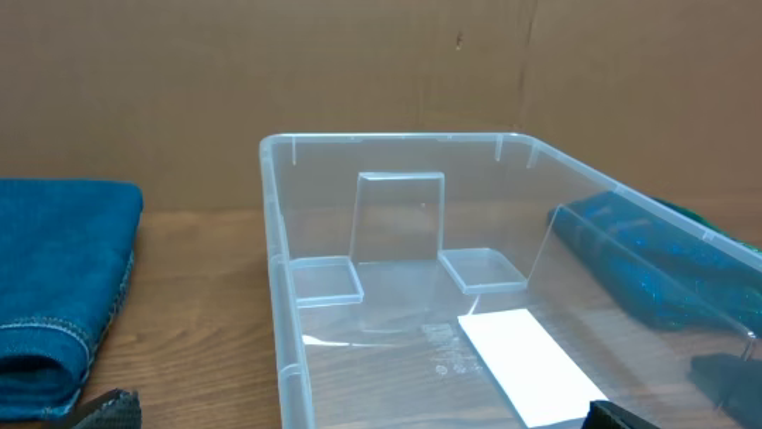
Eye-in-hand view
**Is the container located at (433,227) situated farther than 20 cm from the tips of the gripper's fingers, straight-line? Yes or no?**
yes

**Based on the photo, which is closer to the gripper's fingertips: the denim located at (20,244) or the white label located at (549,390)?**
the white label

